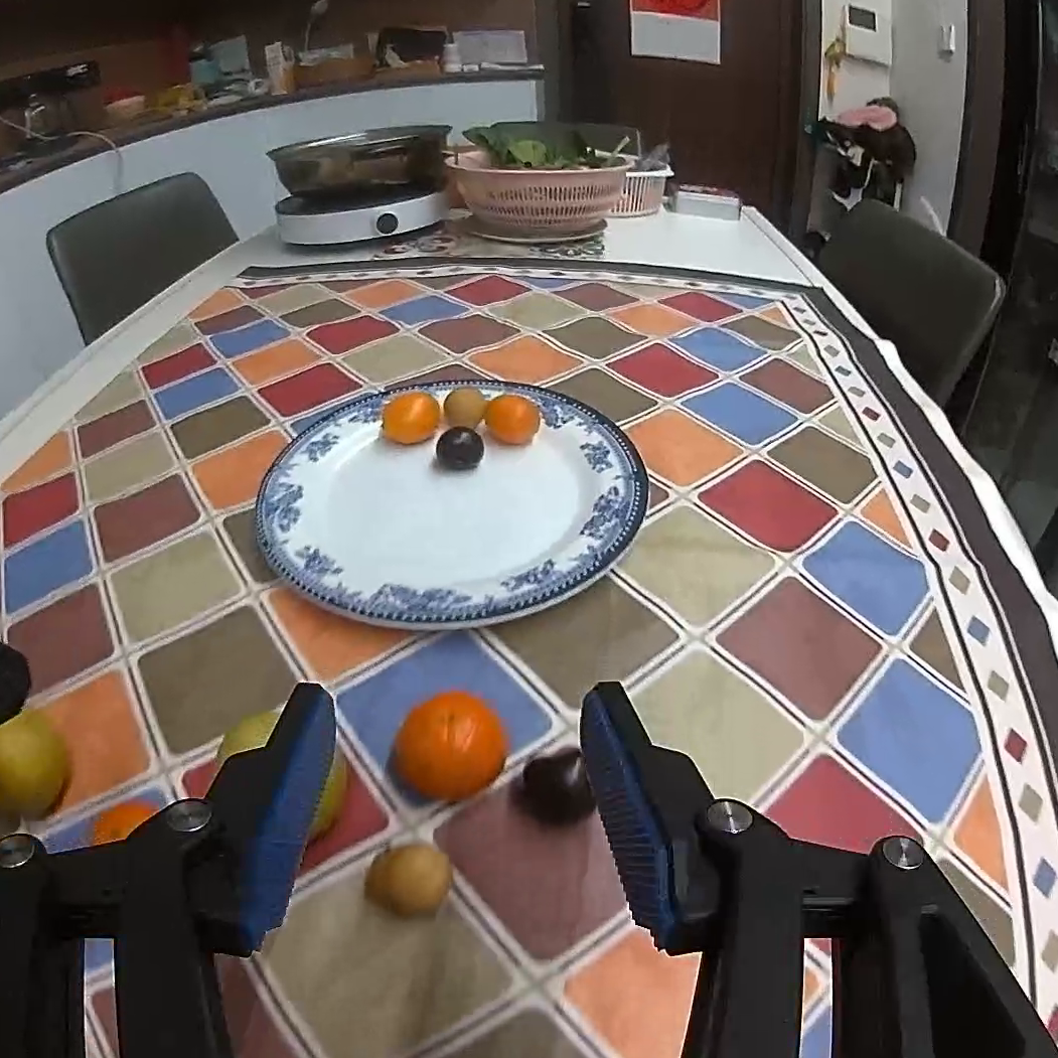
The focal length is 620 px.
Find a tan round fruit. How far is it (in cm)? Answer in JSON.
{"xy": [407, 881], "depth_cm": 17.6}
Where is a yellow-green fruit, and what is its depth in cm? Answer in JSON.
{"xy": [15, 763], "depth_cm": 18.9}
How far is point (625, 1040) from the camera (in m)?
0.143
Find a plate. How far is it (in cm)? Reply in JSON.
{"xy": [361, 522], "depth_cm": 33.2}
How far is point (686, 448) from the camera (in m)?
0.373
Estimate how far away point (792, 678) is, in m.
0.243
